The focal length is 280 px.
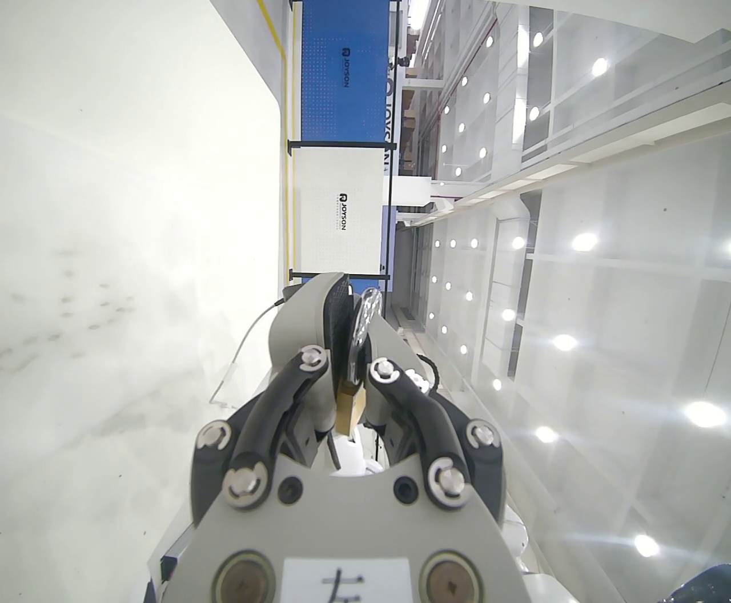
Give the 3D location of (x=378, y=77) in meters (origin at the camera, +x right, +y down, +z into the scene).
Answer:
(0.223, -2.131, 2.515)

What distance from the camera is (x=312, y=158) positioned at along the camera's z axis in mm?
2717

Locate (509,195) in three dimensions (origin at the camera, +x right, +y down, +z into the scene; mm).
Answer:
(2820, -1943, 4898)

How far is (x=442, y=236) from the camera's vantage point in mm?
6972

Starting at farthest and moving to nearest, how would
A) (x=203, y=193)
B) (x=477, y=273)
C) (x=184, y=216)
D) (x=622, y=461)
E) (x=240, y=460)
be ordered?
1. (x=477, y=273)
2. (x=622, y=461)
3. (x=203, y=193)
4. (x=184, y=216)
5. (x=240, y=460)

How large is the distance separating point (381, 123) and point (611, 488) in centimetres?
515.6

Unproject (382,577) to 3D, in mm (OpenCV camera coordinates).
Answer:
(5, 50, 47)

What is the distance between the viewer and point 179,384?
0.982 ft

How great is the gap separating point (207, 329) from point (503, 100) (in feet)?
19.157

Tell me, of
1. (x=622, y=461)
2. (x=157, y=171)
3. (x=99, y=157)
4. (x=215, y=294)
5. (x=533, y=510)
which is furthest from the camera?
(x=533, y=510)

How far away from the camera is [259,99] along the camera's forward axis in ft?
1.440

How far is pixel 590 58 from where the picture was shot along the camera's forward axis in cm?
307.7

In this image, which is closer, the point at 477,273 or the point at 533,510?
the point at 533,510

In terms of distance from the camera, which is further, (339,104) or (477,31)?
(477,31)

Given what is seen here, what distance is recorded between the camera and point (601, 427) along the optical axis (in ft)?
11.177

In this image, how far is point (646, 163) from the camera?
116.90 inches

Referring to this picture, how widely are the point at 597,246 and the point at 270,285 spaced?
4.595 metres

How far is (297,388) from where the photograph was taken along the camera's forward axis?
0.279 feet

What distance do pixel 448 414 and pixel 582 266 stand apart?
15.941ft

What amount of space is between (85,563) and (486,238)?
627.0 cm

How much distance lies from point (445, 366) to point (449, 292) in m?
1.850

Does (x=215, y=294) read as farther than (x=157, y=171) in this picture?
Yes

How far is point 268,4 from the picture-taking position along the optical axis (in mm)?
1862
